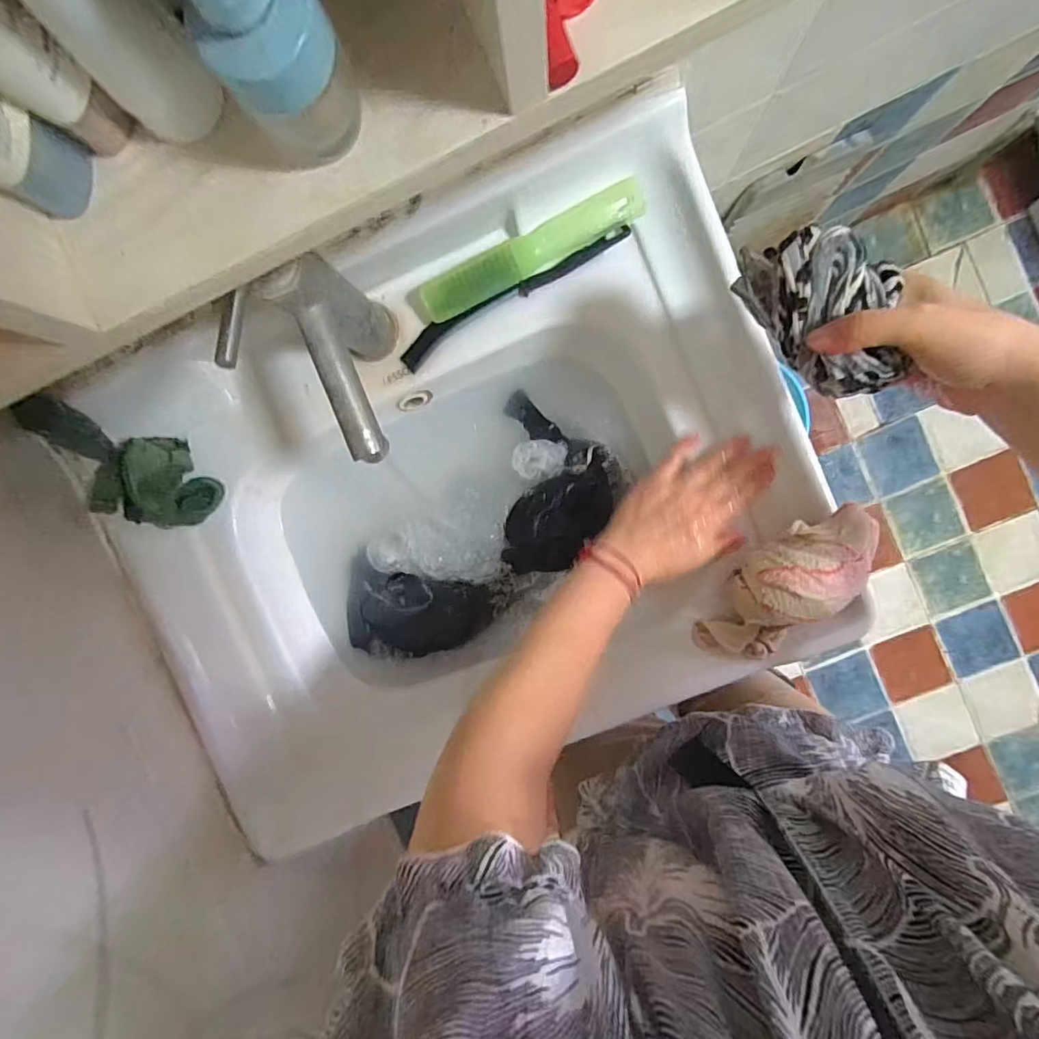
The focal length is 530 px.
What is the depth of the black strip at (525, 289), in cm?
47.5
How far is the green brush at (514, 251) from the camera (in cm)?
46.7
